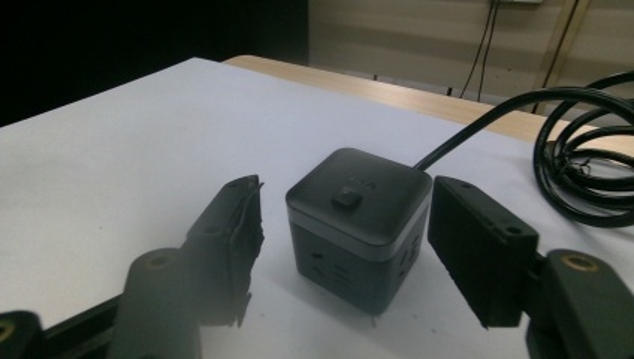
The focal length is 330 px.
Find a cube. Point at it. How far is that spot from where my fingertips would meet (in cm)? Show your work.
Where the fingertips would meet: at (342, 198), depth ≈ 11.2 cm
Cube: at (359, 225), depth ≈ 14.5 cm
Ahead = object depth − fingertip depth = 14.5 − 11.2 = 3.3 cm
Right of the fingertips ≈ 1.0 cm
Down from the fingertips ≈ 1.4 cm
Total distance = √(ahead² + right² + down²) = √(3.3² + 1.0² + 1.4²) = 3.7 cm
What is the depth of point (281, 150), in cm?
30.2
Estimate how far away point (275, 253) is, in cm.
20.8
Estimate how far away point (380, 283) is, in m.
0.153
